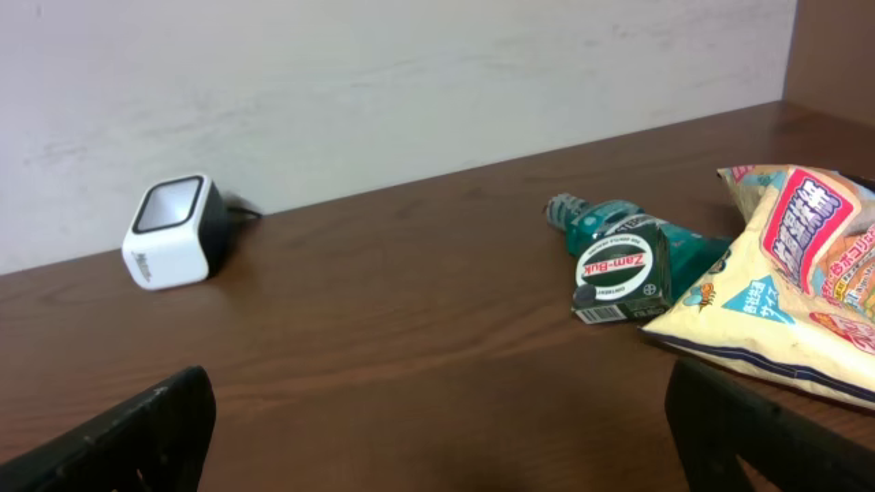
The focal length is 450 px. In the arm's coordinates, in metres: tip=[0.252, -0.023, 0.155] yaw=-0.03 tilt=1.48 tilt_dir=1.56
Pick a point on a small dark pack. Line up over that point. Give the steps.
Small dark pack: pixel (618, 274)
Going straight down, the gripper lands: below the image
Gap right in the image: about 0.106 m
Gap up in the image: about 0.195 m
Image right, in the arm's axes = (cos(yaw), sin(yaw)) = (cos(-0.03), sin(-0.03)) = (1.000, -0.030)
Image up, in the arm's axes = (-sin(yaw), cos(yaw)) = (0.030, 1.000)
Move = gap right * image right + gap up * image up = 0.106 * (1.000, -0.030) + 0.195 * (0.030, 1.000) = (0.112, 0.192) m
Target = tip + move = (0.252, -0.023) + (0.112, 0.192) = (0.364, 0.169) m
Distance to move = sqrt(0.112^2 + 0.192^2) = 0.222 m
Lined up before moving (within 0.02 m)? 0.222 >= 0.02, so no
